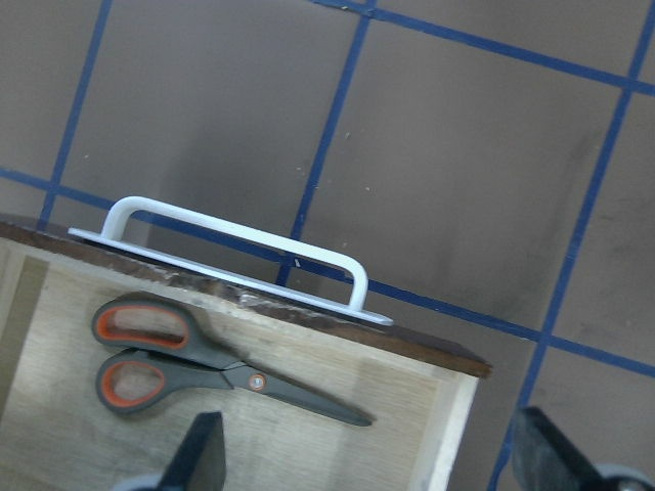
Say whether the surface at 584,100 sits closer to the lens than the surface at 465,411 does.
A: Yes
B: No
B: No

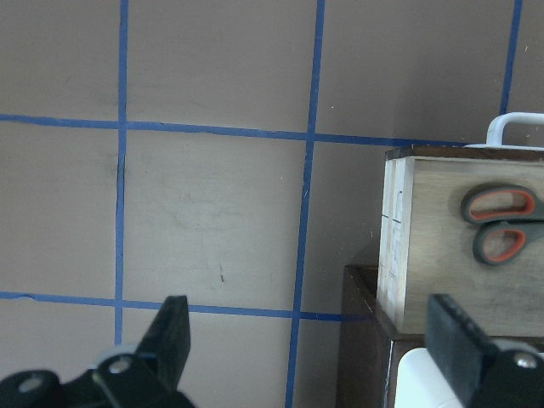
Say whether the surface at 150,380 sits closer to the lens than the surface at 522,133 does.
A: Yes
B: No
A: Yes

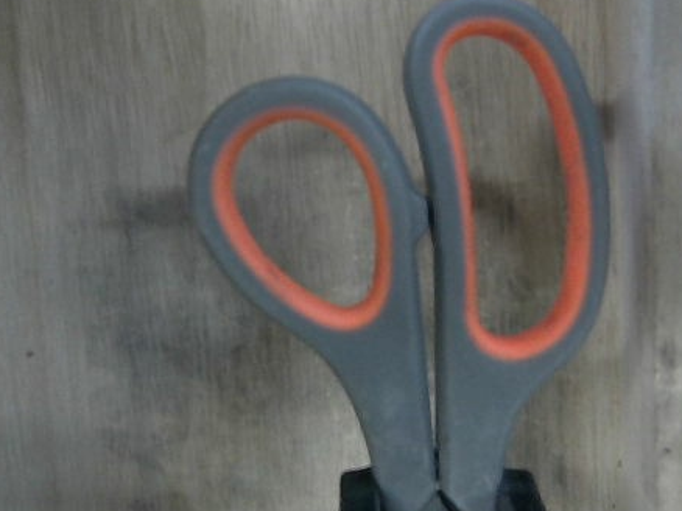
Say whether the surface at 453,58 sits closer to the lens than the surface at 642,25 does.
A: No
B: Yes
A: No

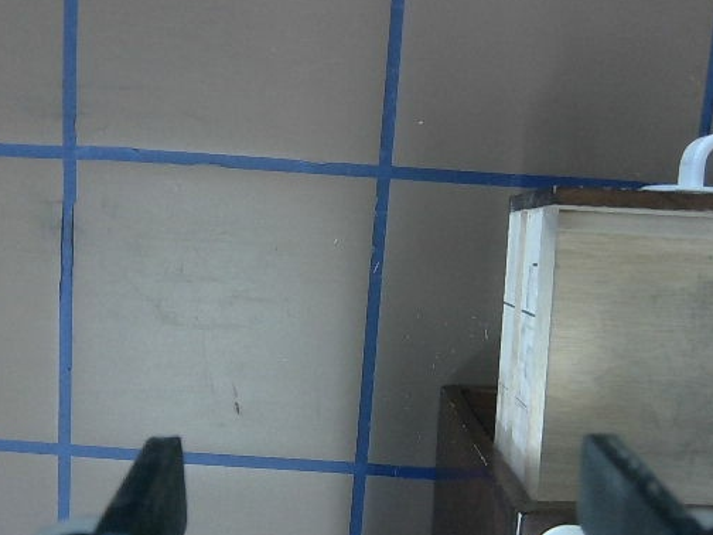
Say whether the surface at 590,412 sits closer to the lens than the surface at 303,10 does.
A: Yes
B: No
A: Yes

